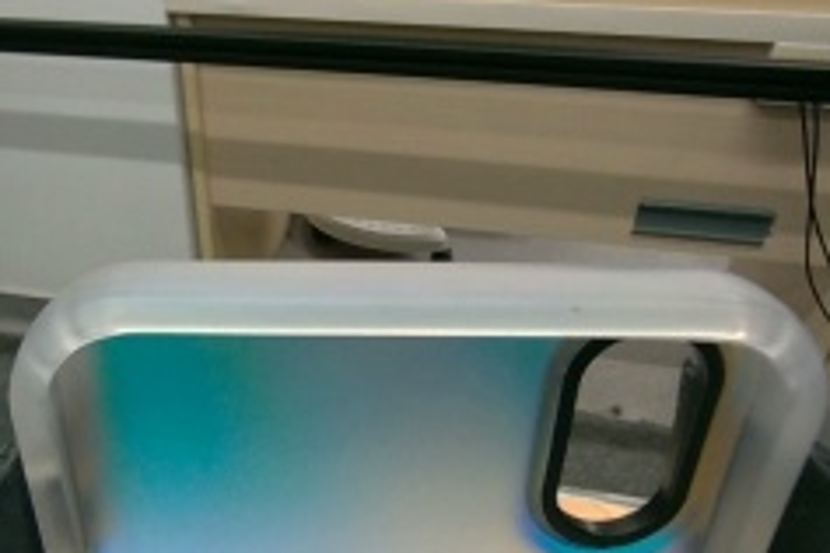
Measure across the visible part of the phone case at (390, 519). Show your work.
Actual size ≈ 6.8 cm
Edges: (40, 519), (775, 519)
Apparent size = 775 − 40 = 735 px
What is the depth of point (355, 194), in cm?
141.0
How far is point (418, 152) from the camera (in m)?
1.333
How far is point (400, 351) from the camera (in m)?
0.065
